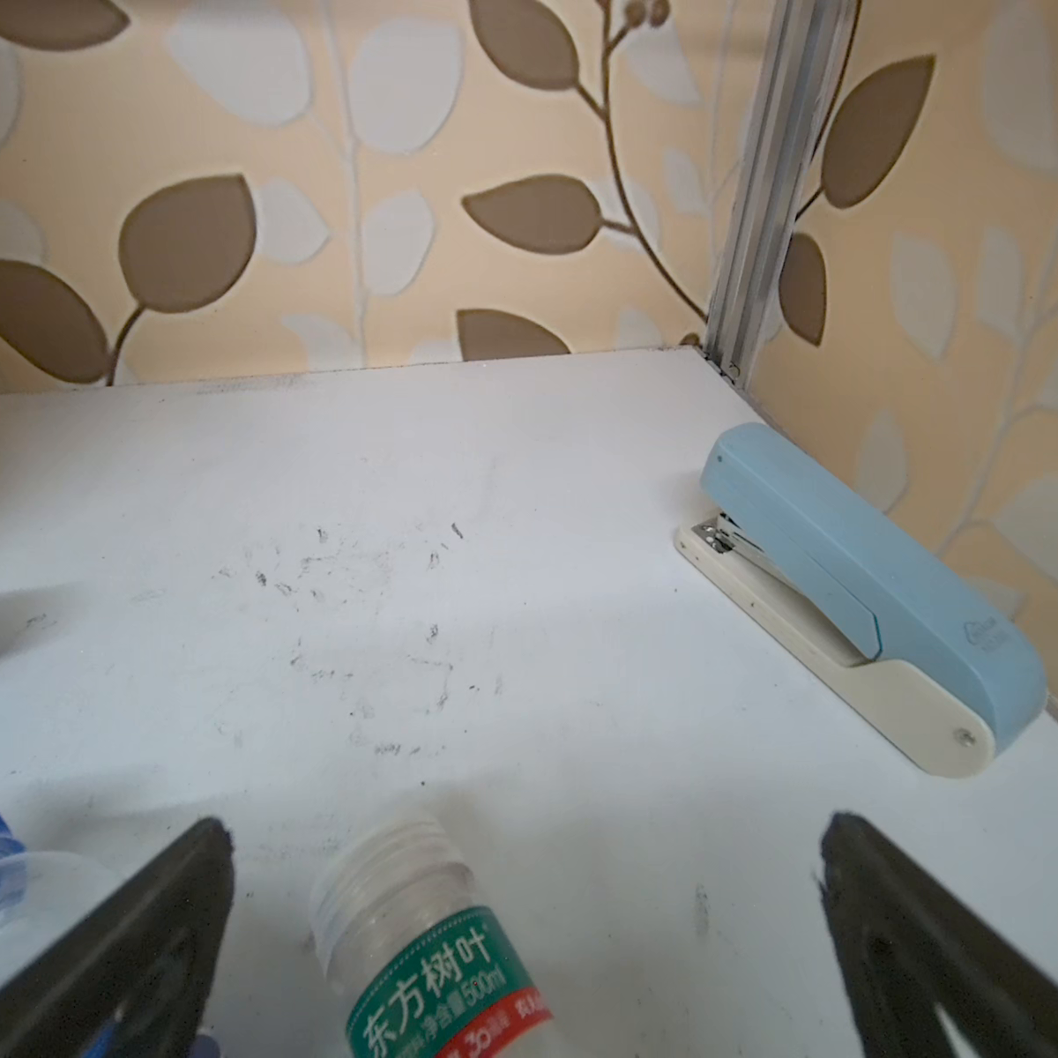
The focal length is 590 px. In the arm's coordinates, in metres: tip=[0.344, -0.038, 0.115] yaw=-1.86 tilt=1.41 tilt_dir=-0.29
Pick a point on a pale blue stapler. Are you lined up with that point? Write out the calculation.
Pale blue stapler: at (891, 629)
Spot straight below the gripper: (521, 998)
Gap right in the image ≈ 0.137 m
Gap up in the image ≈ 0.110 m
Image right, in the arm's axes = (cos(yaw), sin(yaw)) = (cos(-1.86), sin(-1.86)) = (-0.285, -0.958)
Image up, in the arm's axes = (-sin(yaw), cos(yaw)) = (0.958, -0.285)
Move = gap right × image right + gap up × image up = 0.137 × (-0.285, -0.958) + 0.110 × (0.958, -0.285) = (0.066, -0.163) m
New position = tip + move = (0.344, -0.038) + (0.066, -0.163) = (0.410, -0.201) m
Distance to move = √(0.066² + (-0.163)²) = 0.176 m
Lined up (within 0.02 m)? 0.176 ≥ 0.02, so no
